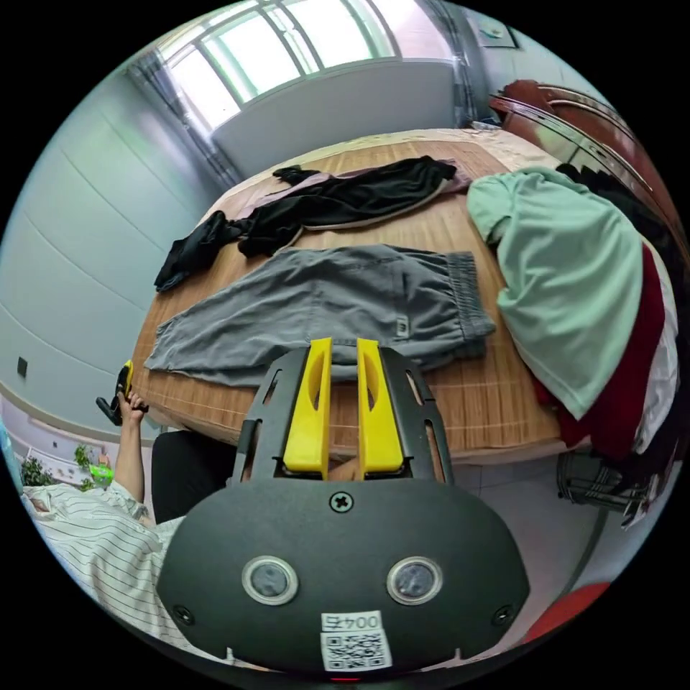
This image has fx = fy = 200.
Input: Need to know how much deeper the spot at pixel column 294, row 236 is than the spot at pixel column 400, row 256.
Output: Taking the spot at pixel column 400, row 256 as the reference, the spot at pixel column 294, row 236 is farther away by 24.3 cm.
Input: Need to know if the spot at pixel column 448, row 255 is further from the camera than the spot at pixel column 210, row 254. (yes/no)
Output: no
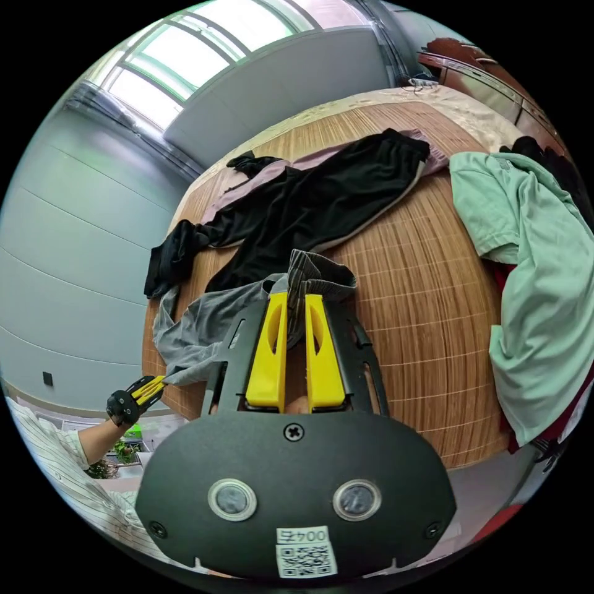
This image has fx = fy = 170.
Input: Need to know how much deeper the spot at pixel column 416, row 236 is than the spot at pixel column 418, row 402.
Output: Taking the spot at pixel column 418, row 402 as the reference, the spot at pixel column 416, row 236 is farther away by 8.1 cm.
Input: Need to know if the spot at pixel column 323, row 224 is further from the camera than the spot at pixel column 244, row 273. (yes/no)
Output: no
